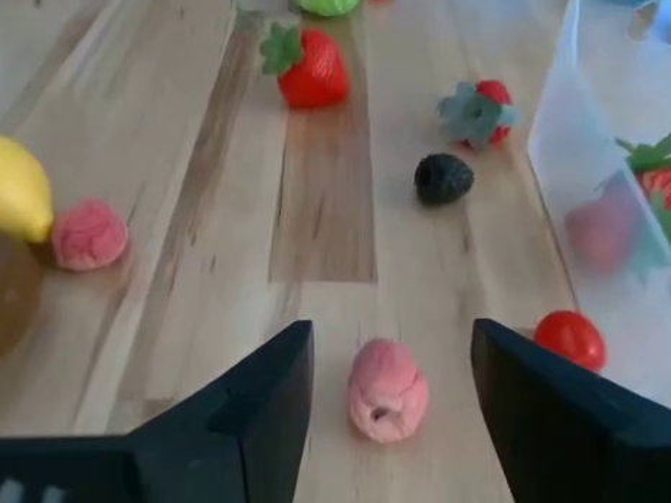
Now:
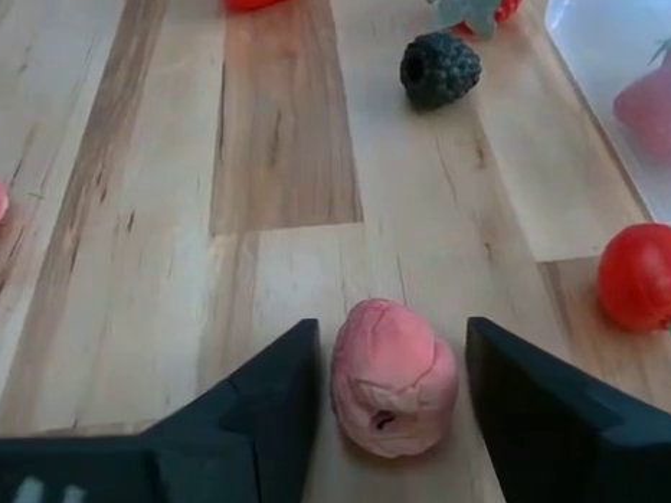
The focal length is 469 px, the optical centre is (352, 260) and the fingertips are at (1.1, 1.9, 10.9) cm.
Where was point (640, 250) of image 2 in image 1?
[558, 328]
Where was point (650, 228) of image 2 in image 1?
[567, 314]
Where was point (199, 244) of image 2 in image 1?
[260, 287]
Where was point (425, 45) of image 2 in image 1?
[435, 162]
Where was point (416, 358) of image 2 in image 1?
[403, 379]
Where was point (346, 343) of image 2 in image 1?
[361, 365]
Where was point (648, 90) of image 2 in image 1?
[588, 214]
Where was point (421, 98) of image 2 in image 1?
[428, 198]
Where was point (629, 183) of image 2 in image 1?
[569, 280]
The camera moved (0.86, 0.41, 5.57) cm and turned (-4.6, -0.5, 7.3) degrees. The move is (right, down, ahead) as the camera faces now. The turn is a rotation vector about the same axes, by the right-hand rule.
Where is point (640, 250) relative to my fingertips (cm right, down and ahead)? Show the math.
In image 1: (558, 328)
Lens distortion: small
Corrected for the turn = (558, 328) rotated by (4.6, 0.5, -7.3) degrees = (566, 263)
Shift in x = 566 - 640 = -74 px
Pixels from centre = 566 - 352 = 214 px
Depth = (focal length * move right - pixels from centre * move ahead) / shift = (469 * 0.86 - 214 * 5.57) / (-74) = (403.34 - 1191.98) / (-74) = -788.64 / (-74) = 10.7 cm
Right of the camera = (x - centre x) * depth / focal length = (640 - 352) * 10.7 / 469 = 6.6 cm
Down from the camera = (y - centre y) * depth / focal length = (250 - 260) * 10.7 / 469 = -0.2 cm
From the fingertips = (right, down, depth) - fingertips = (6.6, -0.2, 10.7) - (1.1, 1.9, 10.9) = (5.5, -2.1, -0.2) cm
Between the fingers? no
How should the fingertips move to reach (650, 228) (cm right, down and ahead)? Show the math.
In image 1: (567, 314)
Lens distortion: small
Corrected for the turn = (567, 314) rotated by (4.6, 0.5, -7.3) degrees = (574, 248)
Shift in x = 574 - 650 = -76 px
Pixels from centre = 574 - 352 = 222 px
Depth = (focal length * move right - pixels from centre * move ahead) / shift = (469 * 0.86 - 222 * 5.57) / (-76) = (403.34 - 1236.54) / (-76) = -833.2 / (-76) = 11.0 cm
Right of the camera = (x - centre x) * depth / focal length = (650 - 352) * 11.0 / 469 = 7.0 cm
Down from the camera = (y - centre y) * depth / focal length = (228 - 260) * 11.0 / 469 = -0.8 cm
From the fingertips = (right, down, depth) - fingertips = (7.0, -0.8, 11.0) - (1.1, 1.9, 10.9) = (5.9, -2.7, 0.1) cm
Between the fingers? no
